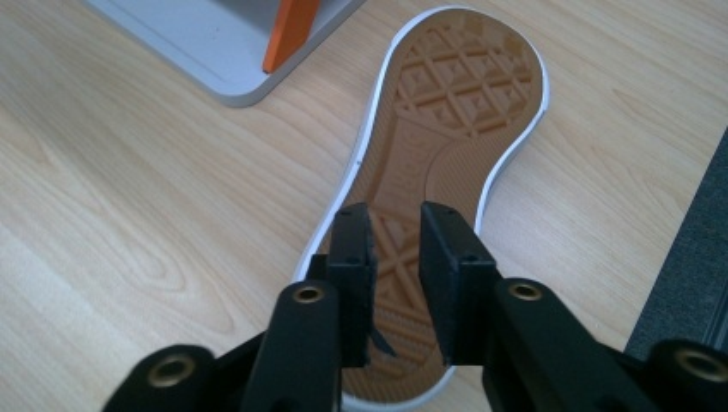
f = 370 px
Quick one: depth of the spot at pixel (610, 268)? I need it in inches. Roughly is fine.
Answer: around 9 inches
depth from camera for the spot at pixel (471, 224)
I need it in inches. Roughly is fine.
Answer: around 6 inches
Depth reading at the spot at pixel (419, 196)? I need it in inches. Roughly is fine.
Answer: around 6 inches
